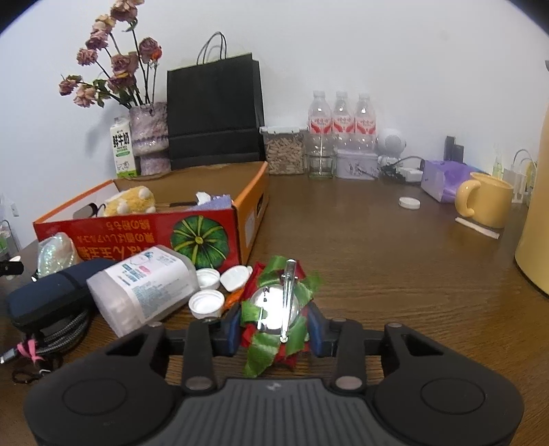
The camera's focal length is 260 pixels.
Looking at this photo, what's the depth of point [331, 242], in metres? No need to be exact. Approximately 0.30 metres.
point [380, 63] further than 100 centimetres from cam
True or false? false
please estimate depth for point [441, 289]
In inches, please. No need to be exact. The depth is 8 inches.
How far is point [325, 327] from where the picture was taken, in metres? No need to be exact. Estimated at 0.10 metres.
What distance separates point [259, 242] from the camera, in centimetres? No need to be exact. 31 centimetres or so.
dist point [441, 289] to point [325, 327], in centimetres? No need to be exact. Somewhere around 18 centimetres.
